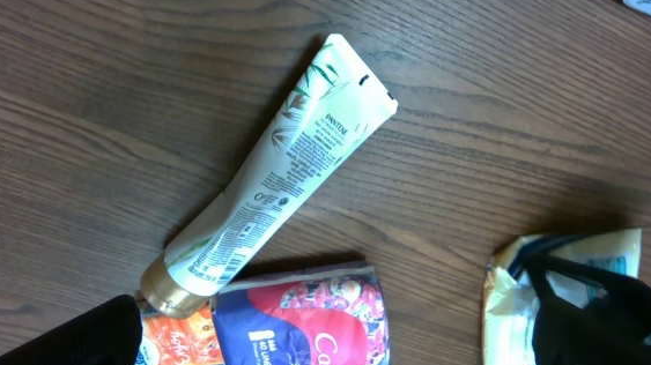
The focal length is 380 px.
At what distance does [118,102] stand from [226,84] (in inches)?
2.87

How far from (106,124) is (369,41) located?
187 millimetres

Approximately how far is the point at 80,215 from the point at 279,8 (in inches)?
8.10

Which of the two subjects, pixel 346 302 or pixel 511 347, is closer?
pixel 346 302

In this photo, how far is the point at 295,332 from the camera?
0.254 meters

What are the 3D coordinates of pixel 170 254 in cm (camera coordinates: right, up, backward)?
(-10.3, -4.8, -25.0)

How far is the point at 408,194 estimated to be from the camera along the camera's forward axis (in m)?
0.291

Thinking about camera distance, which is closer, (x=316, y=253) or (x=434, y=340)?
(x=316, y=253)

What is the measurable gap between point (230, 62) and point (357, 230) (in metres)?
0.154

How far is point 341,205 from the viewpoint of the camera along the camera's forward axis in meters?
0.289

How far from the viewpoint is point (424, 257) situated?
0.310m

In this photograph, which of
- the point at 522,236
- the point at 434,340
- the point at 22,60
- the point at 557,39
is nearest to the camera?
the point at 22,60

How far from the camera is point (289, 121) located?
22.5cm

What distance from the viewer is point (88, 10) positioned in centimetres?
23.4

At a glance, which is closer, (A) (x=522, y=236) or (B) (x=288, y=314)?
(B) (x=288, y=314)

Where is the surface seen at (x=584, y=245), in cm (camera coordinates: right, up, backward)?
(21.0, -5.1, -29.9)

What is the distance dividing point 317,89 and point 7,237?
255 millimetres

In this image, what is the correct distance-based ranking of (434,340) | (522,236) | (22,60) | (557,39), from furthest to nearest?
(434,340)
(522,236)
(557,39)
(22,60)

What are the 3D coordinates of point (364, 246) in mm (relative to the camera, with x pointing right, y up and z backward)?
(32, -52, -302)

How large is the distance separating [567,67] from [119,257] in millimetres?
362

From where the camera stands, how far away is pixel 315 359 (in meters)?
0.258

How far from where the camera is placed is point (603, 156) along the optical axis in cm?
29.3

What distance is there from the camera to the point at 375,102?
0.250m
